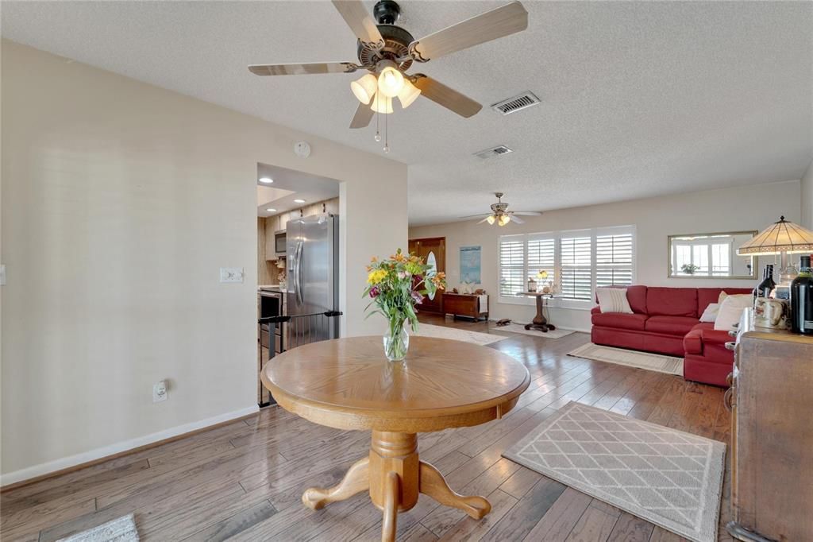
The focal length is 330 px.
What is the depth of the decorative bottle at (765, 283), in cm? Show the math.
Endpoints: (773, 265), (757, 297)
True size: about 24.7 cm
Size in pixels = sqrt((773 - 757)^2 + (297 - 265)^2) = 36 px
Distance from the camera = focal length * true size / size in pixels = 330 * 24.7 / 36 = 226.4 cm
